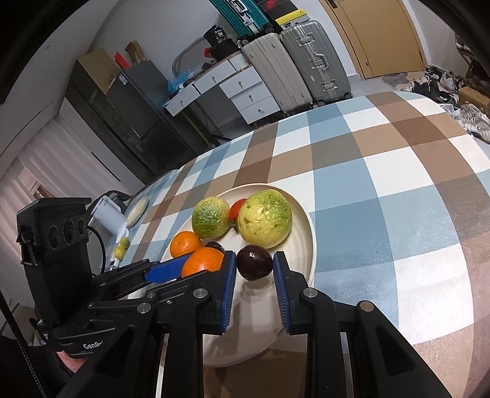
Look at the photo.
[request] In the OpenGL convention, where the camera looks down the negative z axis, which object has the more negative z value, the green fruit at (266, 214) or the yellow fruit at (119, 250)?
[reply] The yellow fruit
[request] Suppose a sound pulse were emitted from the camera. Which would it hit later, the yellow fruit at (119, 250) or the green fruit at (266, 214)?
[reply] The yellow fruit
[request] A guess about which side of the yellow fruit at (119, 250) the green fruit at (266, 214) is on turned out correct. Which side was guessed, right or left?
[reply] Right
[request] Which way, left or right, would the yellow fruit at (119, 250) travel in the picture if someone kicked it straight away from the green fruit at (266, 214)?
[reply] Left
